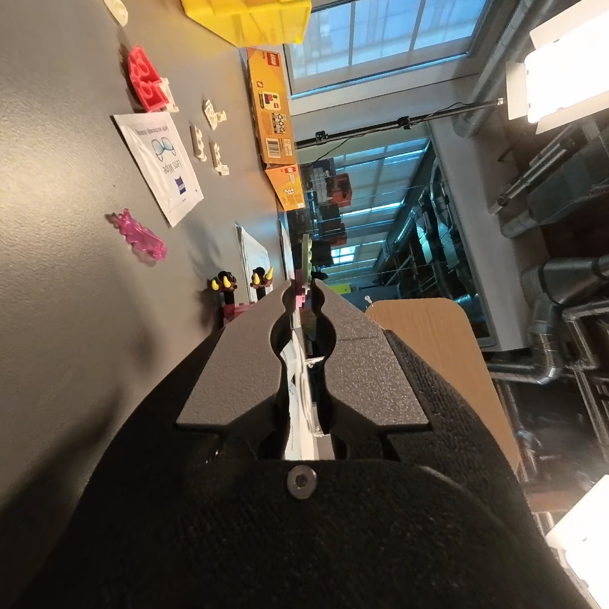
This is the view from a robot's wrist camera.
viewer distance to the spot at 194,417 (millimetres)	66
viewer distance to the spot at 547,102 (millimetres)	808
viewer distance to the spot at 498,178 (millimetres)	2959
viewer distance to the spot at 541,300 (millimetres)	2440
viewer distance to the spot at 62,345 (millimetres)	75
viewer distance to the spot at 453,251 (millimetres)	3708
